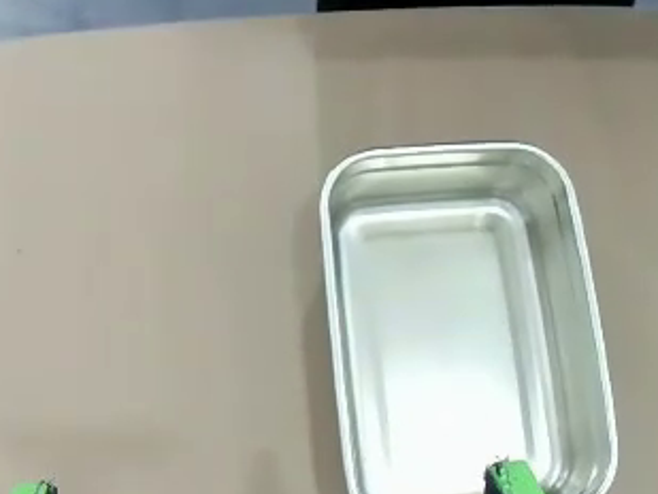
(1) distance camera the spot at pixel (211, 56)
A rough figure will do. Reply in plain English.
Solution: Looking through the camera, the spot at pixel (211, 56) is about 45 centimeters away.
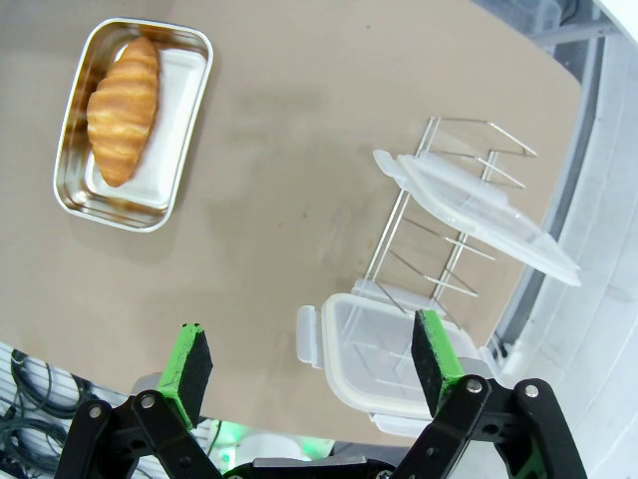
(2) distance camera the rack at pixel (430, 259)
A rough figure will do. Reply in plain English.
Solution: Looking through the camera, the rack at pixel (430, 259) is about 41 centimeters away.
